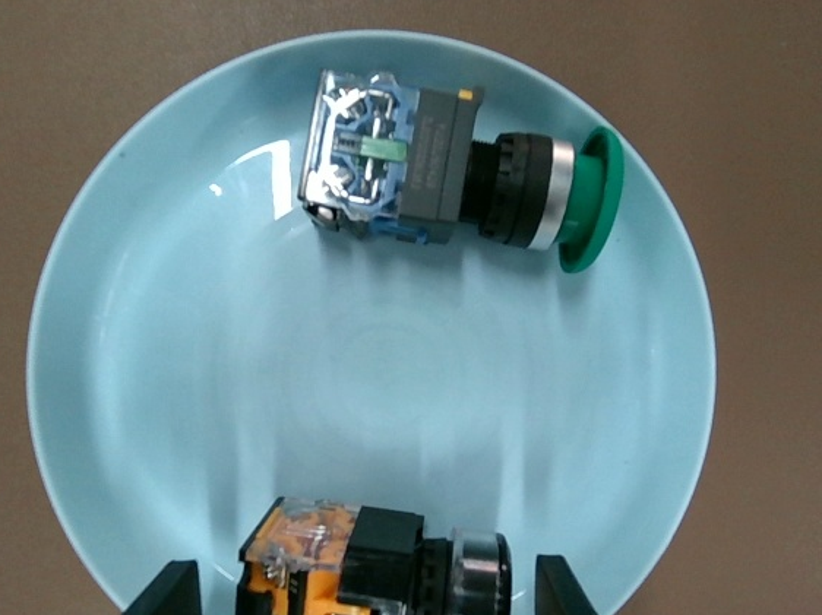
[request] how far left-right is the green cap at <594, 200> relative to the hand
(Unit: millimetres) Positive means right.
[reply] 58
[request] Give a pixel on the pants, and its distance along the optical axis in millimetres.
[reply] not found
